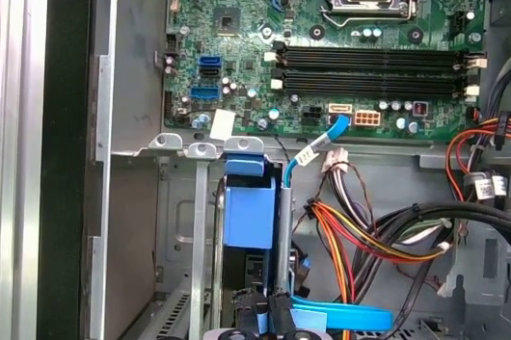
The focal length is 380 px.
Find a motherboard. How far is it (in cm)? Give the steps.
Pixel: (301, 26)
Endpoints: (167, 26), (483, 34)
Size in the image = √((483 − 167)² + (34 − 26)²) = 316 px
Actual size ≈ 24.8 cm
Distance = focal length × actual size / size in the image = 380 × 24.8 / 316 = 29.8 cm
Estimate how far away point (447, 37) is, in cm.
29.4
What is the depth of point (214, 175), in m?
0.178
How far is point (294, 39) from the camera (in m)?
0.304
